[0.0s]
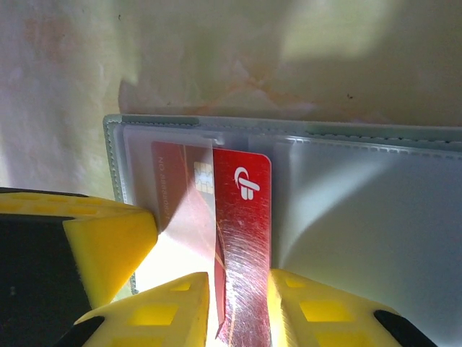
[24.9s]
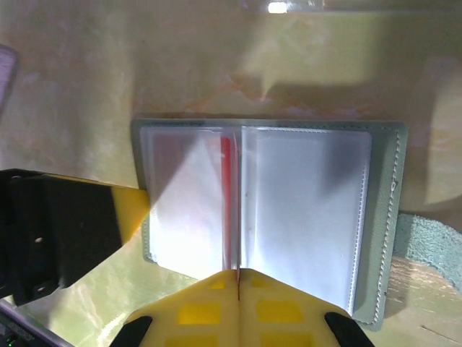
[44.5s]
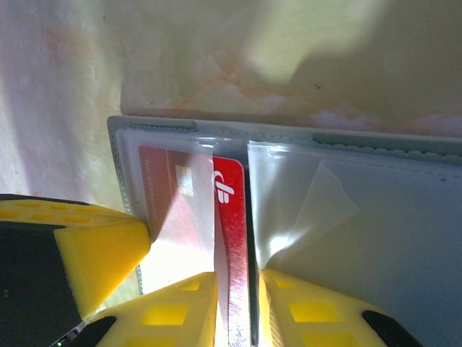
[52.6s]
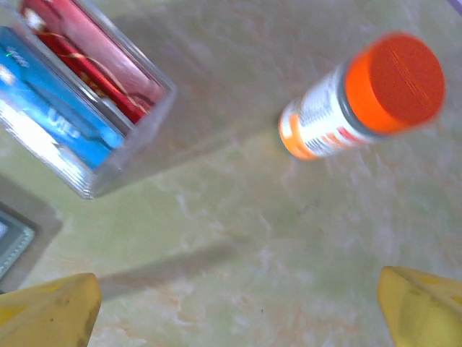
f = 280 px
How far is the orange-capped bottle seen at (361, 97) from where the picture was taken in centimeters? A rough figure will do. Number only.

15

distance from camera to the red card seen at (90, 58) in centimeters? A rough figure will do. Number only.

16

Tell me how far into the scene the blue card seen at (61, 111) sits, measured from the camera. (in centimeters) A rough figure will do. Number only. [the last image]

16

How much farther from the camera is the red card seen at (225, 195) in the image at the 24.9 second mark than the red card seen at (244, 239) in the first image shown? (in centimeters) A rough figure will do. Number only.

7

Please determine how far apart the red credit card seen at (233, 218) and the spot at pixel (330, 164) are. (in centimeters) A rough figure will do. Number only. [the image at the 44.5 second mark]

4

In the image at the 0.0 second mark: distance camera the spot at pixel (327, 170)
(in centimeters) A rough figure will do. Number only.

8

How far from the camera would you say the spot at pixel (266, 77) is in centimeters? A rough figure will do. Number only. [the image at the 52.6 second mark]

24

